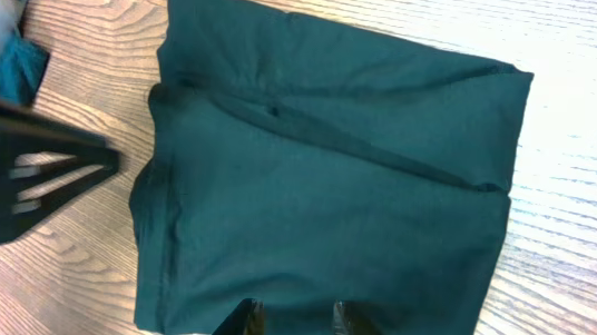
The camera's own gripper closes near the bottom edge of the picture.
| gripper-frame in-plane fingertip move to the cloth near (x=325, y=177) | 2 cm right, 4 cm down |
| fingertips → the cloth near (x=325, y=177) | 21 cm |
